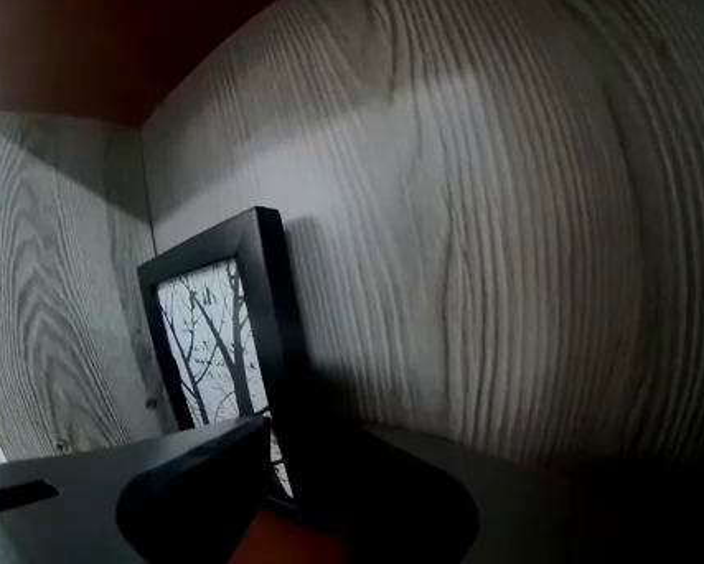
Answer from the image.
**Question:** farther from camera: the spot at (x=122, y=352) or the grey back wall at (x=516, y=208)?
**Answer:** The spot at (x=122, y=352)

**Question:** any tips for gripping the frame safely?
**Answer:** Hold it gently by its border and keep pressure off the picture area.

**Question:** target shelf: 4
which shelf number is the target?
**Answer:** The target is shelf 4.

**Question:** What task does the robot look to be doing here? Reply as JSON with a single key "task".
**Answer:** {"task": "grasping or placing a picture frame"}

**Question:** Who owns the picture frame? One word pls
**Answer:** Unknown

